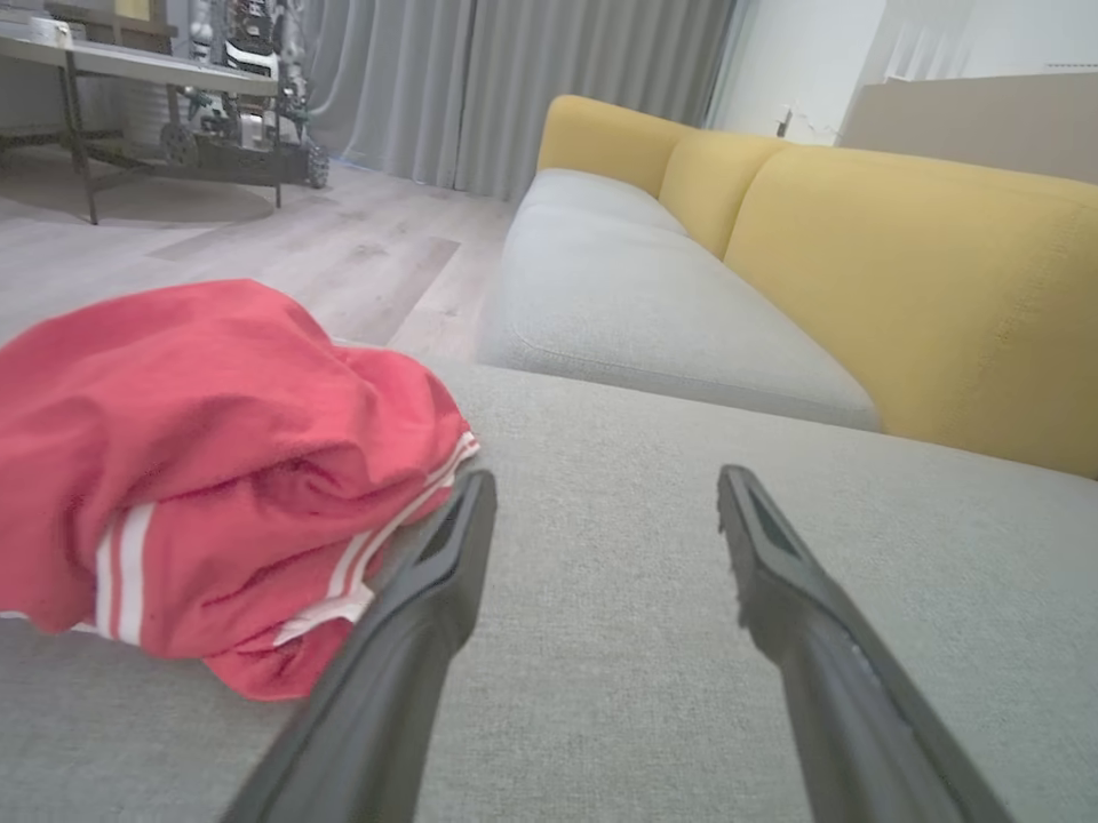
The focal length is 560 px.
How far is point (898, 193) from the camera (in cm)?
90.8
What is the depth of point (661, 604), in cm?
28.5
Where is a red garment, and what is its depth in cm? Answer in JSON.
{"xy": [148, 487], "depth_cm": 19.5}
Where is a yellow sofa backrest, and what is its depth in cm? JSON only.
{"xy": [1001, 289], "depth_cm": 66.6}
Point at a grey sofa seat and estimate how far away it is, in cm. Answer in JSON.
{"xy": [620, 310], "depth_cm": 77.4}
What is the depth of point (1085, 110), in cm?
90.6
